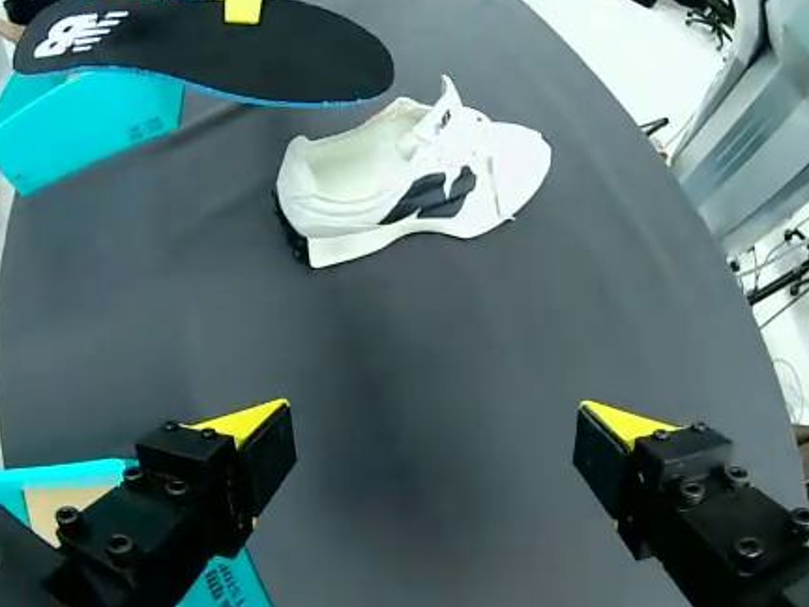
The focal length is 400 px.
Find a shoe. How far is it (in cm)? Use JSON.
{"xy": [422, 169], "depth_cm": 32.1}
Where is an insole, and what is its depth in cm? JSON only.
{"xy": [304, 57], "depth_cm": 20.6}
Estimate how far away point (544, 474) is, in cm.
30.8
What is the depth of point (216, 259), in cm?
35.3
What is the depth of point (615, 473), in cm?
8.2
